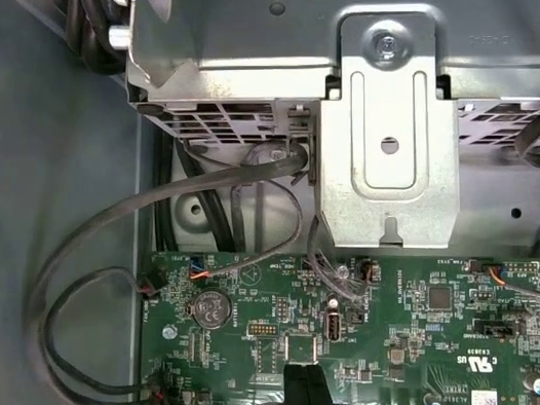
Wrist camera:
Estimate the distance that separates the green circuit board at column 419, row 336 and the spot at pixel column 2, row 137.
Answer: 208 millimetres.
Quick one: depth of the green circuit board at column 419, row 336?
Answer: 217 millimetres.
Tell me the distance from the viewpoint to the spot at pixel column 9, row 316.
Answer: 123 millimetres.
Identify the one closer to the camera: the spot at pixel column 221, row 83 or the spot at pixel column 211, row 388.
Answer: The spot at pixel column 221, row 83.
